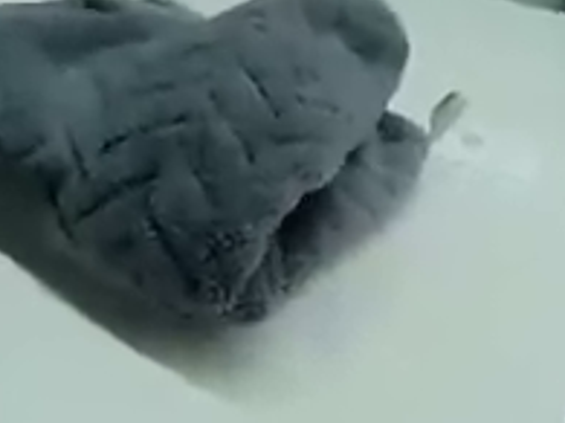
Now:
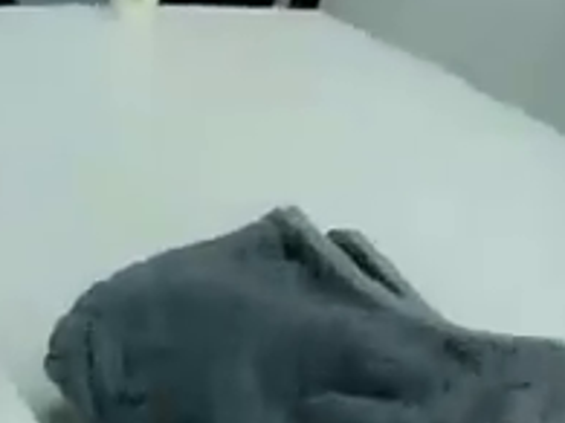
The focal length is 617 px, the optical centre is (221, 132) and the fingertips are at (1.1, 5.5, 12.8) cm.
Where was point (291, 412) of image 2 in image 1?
[83, 66]
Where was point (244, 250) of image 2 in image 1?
[47, 6]
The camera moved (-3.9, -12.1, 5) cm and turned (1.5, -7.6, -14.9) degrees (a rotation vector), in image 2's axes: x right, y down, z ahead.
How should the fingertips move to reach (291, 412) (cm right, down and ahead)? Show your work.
Same point in image 1: (83, 66)
Lens distortion: too large to triangulate
Depth ≈ 18.6 cm
Right of the camera ≈ 2.3 cm
Down from the camera ≈ 9.2 cm
From the fingertips = (right, down, depth) - fingertips = (2.3, 9.2, 18.6) - (1.1, 5.5, 12.8) = (1.2, 3.7, 5.8) cm
Is that point where the fingertips would close? no
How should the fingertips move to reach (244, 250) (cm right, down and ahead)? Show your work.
Same point in image 1: (47, 6)
Lens distortion: small
Without the rotation = (47, 6) rotated by (-1.5, 7.6, 14.9) degrees = (167, -3)
Disparity in y = -3 - 250 = -253 px
Pixels from centre = -3 - 132 = -135 px
Depth = (focal length * move down - pixels from centre * move ahead) / disparity = (617 * (-12.1) - (-135) * 5) / (-253) = (-7465.7 - (-675)) / (-253) = -6790.7 / (-253) = 26.8 cm
Right of the camera = (x - centre x) * depth / focal length = (244 - 221) * 26.8 / 617 = 1.0 cm
Down from the camera = (y - centre y) * depth / focal length = (250 - 132) * 26.8 / 617 = 5.1 cm
From the fingertips = (right, down, depth) - fingertips = (1.0, 5.1, 26.8) - (1.1, 5.5, 12.8) = (-0.1, -0.4, 14.0) cm
Is that point where the fingertips would close? no
